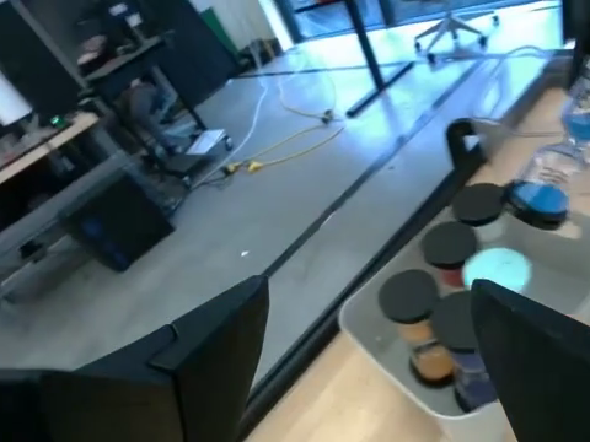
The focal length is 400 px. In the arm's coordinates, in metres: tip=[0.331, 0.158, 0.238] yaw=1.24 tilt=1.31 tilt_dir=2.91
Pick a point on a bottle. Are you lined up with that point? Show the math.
Bottle: at (574, 128)
Where the gripper would land if lowered vertically: below the image
Error right in the image ≈ 0.120 m
Error up in the image ≈ 0.141 m
Image right, in the arm's axes = (cos(yaw), sin(yaw)) = (cos(1.24), sin(1.24)) = (0.325, 0.946)
Image up, in the arm's axes = (-sin(yaw), cos(yaw)) = (-0.946, 0.325)
Move = error right × image right + error up × image up = 0.120 × (0.325, 0.946) + 0.141 × (-0.946, 0.325) = (-0.094, 0.159) m
New position = tip + move = (0.331, 0.158) + (-0.094, 0.159) = (0.237, 0.317) m
Length of the move = √((-0.094)² + 0.159²) = 0.185 m
Lined up (within 0.02 m)? 0.185 ≥ 0.02, so no
